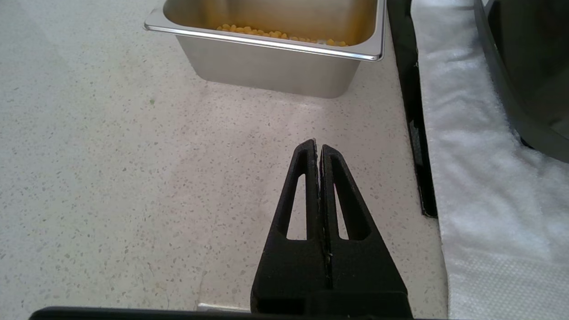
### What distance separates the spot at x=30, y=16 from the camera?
The camera is 45.5 centimetres from the spot at x=30, y=16.

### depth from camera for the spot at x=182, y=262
Looks like 25.6 centimetres.

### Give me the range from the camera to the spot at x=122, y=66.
39.4 centimetres from the camera.

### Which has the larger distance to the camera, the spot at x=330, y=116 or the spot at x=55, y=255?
The spot at x=330, y=116 is further away.

